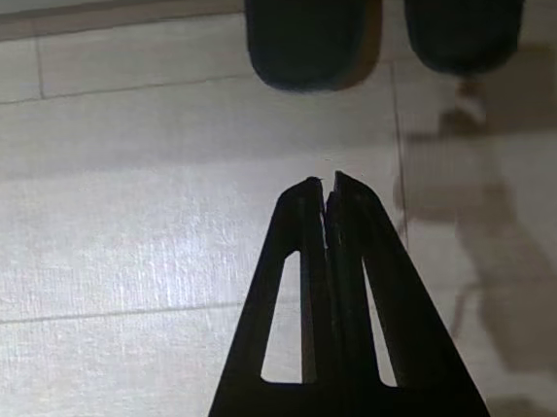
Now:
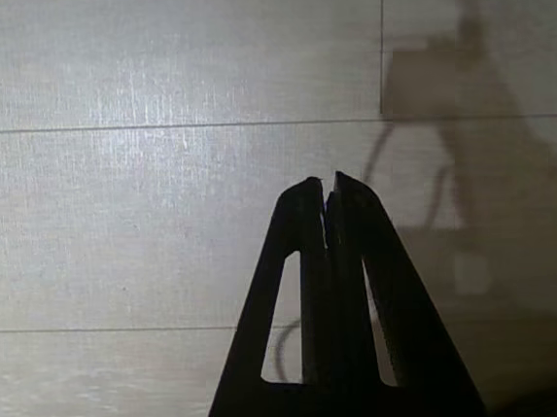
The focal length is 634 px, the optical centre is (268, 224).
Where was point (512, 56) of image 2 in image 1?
[541, 217]
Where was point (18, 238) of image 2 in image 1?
out of view
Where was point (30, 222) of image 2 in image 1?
[51, 412]
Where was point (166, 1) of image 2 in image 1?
[185, 184]
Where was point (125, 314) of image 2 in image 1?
out of view
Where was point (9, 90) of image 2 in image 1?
[31, 279]
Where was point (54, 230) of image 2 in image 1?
out of view
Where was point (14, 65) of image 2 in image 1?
[36, 254]
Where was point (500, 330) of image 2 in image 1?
out of view
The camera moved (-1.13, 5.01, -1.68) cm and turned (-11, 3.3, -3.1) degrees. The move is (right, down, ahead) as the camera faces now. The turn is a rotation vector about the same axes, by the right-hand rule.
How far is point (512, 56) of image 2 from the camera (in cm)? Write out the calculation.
Match in image 1: (541, 217)
Lens distortion: small
Without the rotation = (541, 217) rotated by (11, -3.3, 3.1) degrees = (506, 109)
Disparity in y = 109 − 56 = 53 px
Pixels from centre = 109 − 224 = -115 px
Depth = (focal length × move down − pixels from centre × move ahead) / disparity = (634 × 5.01 − (-115) × (-1.68)) / 53 = (3176.34 − 193.2) / 53 = 2983.14 / 53 = 56.3 cm
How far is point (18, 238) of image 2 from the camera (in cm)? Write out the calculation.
Match in image 1: out of view, so can't triangulate
Depth ≈ 61.0 cm
